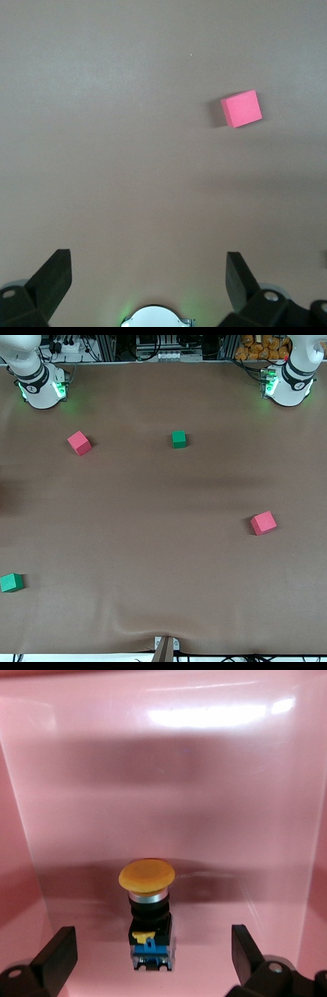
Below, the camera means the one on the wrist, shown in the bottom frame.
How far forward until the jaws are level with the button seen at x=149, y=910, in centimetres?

I'd say 1.7 centimetres.

